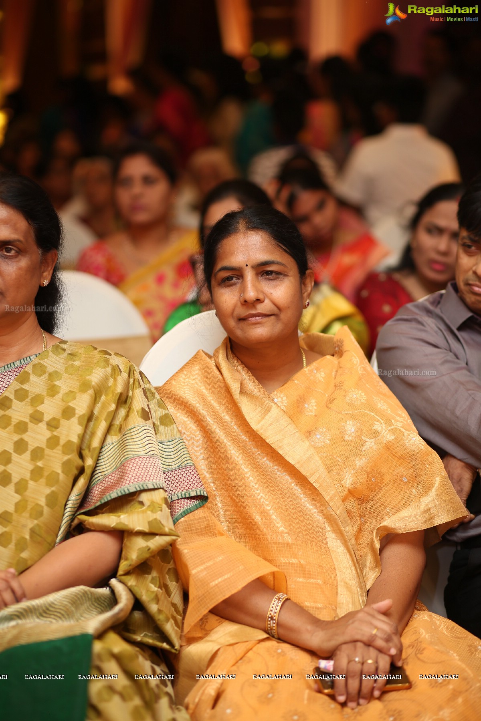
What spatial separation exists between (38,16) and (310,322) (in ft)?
38.3

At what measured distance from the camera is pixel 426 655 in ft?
5.47

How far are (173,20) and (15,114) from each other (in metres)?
4.64

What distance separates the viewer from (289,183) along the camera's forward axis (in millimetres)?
3902

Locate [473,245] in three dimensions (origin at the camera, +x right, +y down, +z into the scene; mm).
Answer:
(701, -346, 2188)

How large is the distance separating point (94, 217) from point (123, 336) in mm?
3012

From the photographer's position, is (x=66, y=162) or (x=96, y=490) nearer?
(x=96, y=490)

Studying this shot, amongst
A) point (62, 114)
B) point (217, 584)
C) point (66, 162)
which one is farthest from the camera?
point (62, 114)

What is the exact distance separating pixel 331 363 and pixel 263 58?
6.90m

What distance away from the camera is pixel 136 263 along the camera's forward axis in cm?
413

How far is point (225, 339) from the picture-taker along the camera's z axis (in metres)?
2.16

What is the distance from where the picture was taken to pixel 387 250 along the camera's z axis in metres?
4.16

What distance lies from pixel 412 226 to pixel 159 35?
10444 millimetres

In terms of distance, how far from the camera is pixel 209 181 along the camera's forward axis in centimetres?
593

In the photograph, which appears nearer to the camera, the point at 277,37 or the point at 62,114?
the point at 62,114

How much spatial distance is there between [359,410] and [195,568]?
622mm

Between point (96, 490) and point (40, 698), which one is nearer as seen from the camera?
point (40, 698)

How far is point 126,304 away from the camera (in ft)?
9.95

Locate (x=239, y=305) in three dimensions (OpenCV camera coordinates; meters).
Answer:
(0.00, -0.15, 2.01)

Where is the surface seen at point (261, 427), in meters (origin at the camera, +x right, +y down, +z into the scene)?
(0.05, 0.18, 1.92)

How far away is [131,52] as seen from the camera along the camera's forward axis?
12203mm

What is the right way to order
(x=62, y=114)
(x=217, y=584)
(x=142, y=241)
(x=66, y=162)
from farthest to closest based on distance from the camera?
1. (x=62, y=114)
2. (x=66, y=162)
3. (x=142, y=241)
4. (x=217, y=584)

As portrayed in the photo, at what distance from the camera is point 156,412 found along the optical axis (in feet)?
6.26
